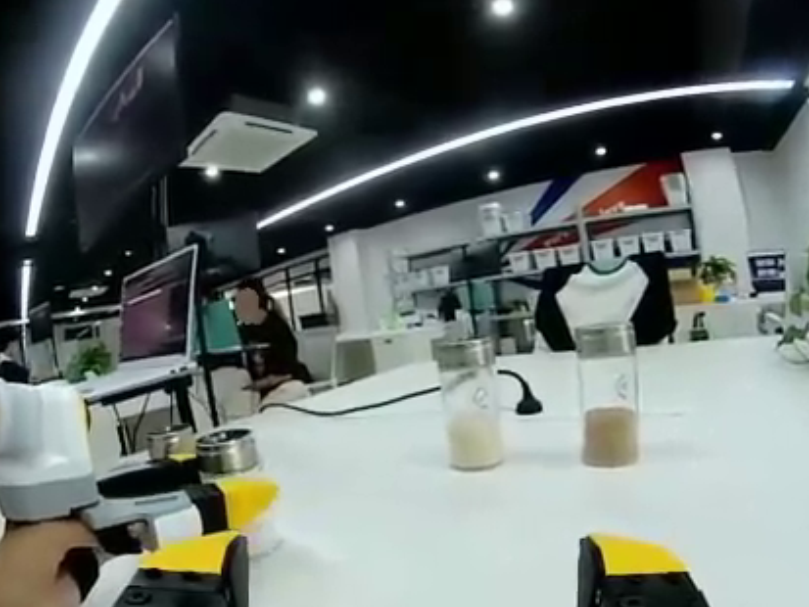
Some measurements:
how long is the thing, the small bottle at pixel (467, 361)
12.0 cm
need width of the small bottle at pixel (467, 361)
5.1 cm
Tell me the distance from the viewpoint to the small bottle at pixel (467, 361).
36.8 cm
